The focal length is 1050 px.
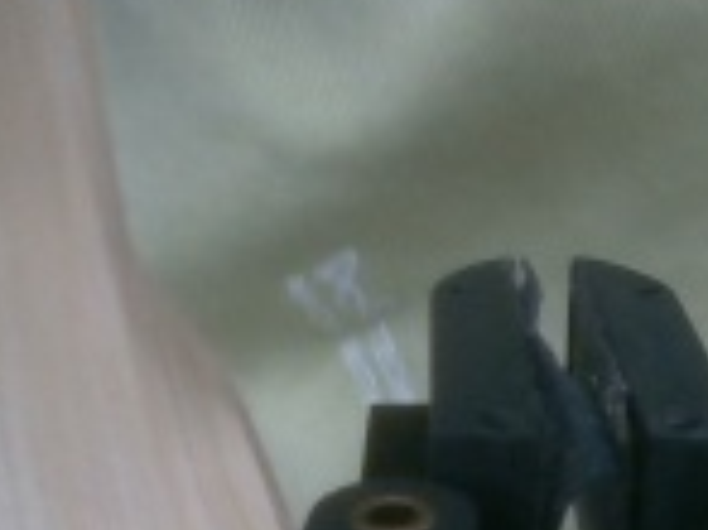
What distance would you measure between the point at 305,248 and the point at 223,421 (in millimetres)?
27

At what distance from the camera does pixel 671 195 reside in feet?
0.461

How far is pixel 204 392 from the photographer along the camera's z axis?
0.152m

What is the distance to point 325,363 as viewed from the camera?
0.481 ft

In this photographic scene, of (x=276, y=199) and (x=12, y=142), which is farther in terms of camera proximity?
(x=12, y=142)

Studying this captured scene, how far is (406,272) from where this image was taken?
144 mm

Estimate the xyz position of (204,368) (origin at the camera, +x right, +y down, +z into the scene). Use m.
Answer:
(-0.021, 0.015, 0.154)

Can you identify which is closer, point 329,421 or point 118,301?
point 329,421

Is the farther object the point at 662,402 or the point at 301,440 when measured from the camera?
the point at 301,440

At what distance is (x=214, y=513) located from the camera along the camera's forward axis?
0.142 meters

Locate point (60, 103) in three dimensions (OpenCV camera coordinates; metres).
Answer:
(-0.051, -0.028, 0.189)

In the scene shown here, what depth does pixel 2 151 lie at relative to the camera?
186mm

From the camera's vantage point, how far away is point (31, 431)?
155 millimetres

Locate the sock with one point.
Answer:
(464,60)

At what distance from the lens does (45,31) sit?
7.87 inches

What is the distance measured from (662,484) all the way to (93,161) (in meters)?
0.133

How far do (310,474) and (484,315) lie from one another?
6.5cm
